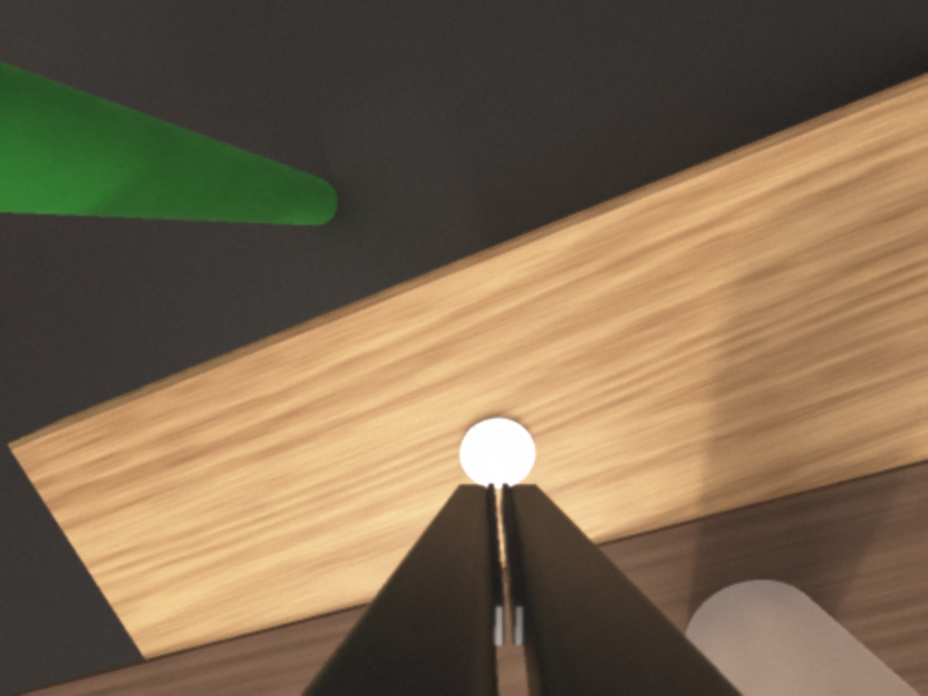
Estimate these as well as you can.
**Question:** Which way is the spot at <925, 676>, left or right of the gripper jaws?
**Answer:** right

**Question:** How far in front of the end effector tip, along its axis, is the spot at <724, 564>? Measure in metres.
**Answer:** ~0.067 m

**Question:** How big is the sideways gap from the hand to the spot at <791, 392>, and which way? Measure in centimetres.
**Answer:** 10.0 cm right

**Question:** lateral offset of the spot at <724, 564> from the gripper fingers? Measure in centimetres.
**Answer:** 8.4 cm right

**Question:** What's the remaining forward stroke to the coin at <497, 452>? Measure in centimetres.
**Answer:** ~6.7 cm

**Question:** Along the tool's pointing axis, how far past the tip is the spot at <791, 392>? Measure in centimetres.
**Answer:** ~7.1 cm

